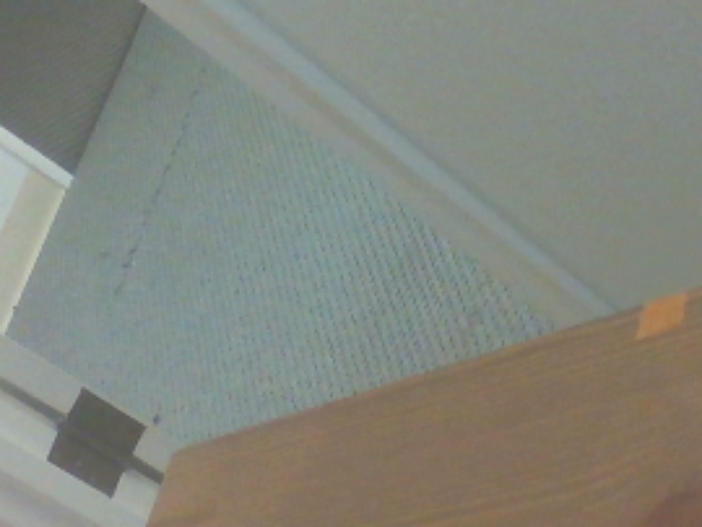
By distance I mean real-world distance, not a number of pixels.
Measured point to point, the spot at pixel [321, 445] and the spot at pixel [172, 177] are 2.75 m apart.
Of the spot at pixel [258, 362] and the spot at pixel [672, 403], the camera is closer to the spot at pixel [672, 403].
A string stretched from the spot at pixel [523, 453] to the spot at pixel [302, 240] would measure 2.15 m.
